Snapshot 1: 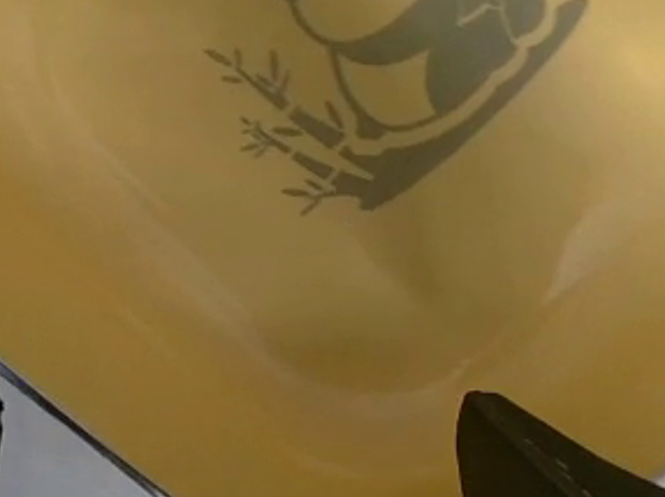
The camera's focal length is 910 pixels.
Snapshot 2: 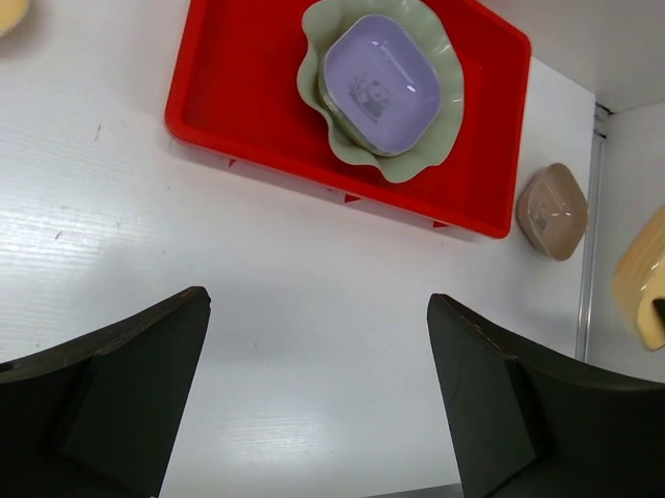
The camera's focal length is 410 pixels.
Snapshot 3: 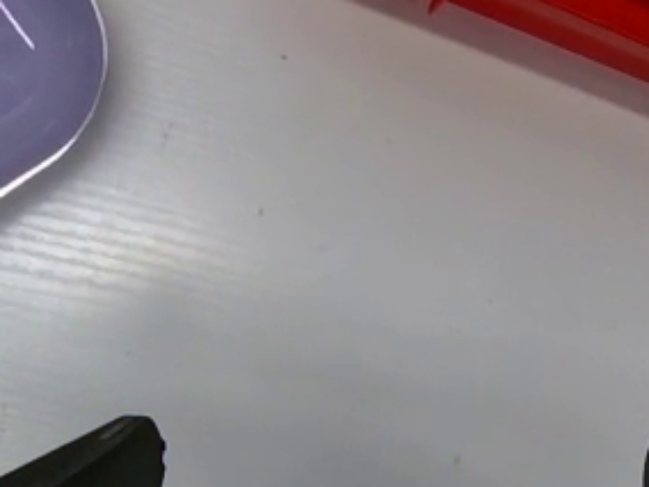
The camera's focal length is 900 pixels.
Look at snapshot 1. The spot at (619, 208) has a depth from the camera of 6.6 inches.
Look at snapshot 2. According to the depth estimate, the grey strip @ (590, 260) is 30.7 inches from the camera.
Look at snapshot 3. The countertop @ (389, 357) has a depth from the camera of 15.3 inches.
